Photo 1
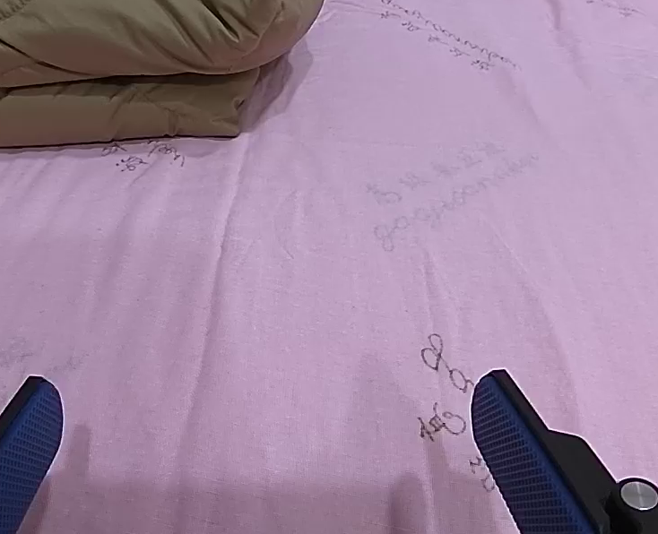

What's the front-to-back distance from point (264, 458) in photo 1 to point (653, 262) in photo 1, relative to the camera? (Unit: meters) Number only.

0.062

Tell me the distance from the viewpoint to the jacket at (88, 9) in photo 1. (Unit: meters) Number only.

0.192

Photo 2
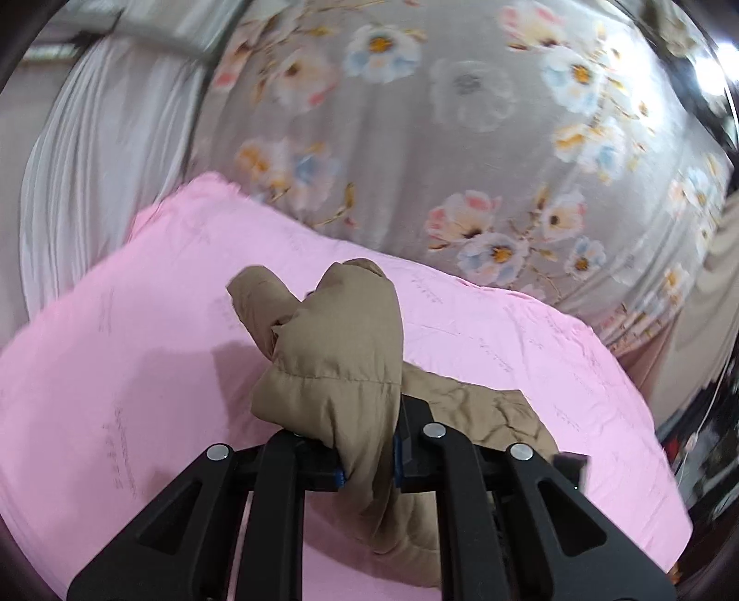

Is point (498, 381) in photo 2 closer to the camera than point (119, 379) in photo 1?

No

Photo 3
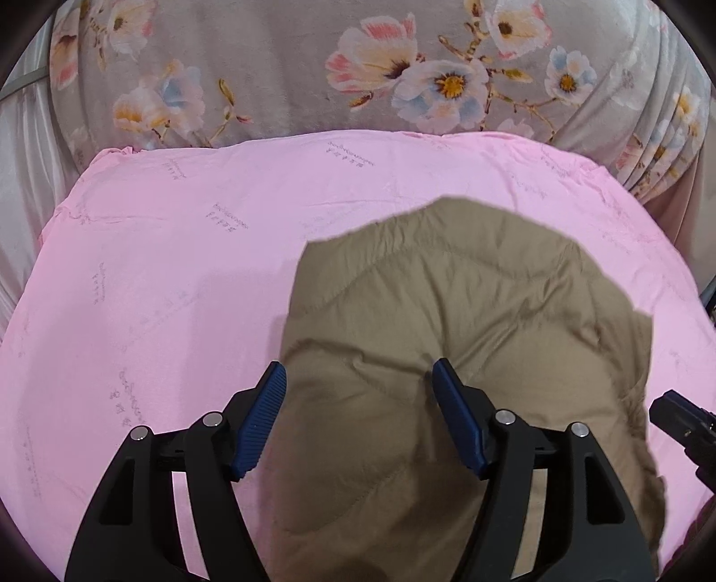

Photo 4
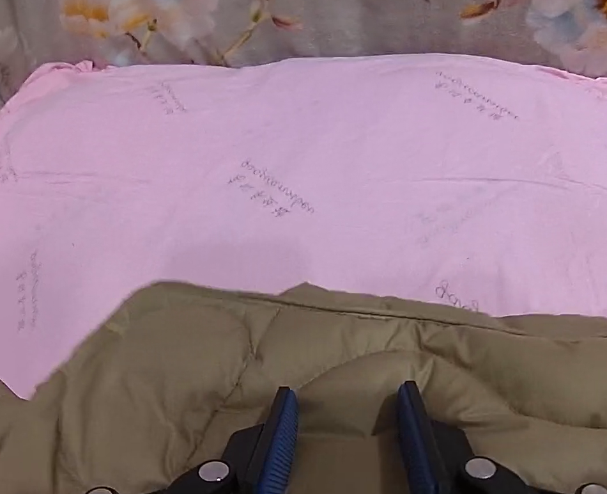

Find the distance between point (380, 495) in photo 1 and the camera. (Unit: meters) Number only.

0.138

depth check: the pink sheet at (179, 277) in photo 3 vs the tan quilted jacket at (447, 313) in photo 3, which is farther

pink sheet

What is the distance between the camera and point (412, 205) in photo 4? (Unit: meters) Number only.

0.286

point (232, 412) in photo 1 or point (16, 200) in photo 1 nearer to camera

point (232, 412) in photo 1

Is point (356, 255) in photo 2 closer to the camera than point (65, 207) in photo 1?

No

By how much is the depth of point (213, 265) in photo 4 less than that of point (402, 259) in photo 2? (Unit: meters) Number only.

0.525

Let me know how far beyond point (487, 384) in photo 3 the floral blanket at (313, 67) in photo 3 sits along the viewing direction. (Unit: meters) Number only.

0.288

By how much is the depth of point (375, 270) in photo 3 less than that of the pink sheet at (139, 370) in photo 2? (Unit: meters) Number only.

0.106

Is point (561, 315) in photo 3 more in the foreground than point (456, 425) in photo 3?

No

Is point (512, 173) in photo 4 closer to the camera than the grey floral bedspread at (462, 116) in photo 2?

Yes

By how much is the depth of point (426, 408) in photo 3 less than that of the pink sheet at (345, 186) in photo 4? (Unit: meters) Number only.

0.201

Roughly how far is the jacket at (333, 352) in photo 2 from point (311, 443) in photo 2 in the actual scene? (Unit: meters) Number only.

0.029

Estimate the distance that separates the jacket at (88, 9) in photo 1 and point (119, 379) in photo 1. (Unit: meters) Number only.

0.147

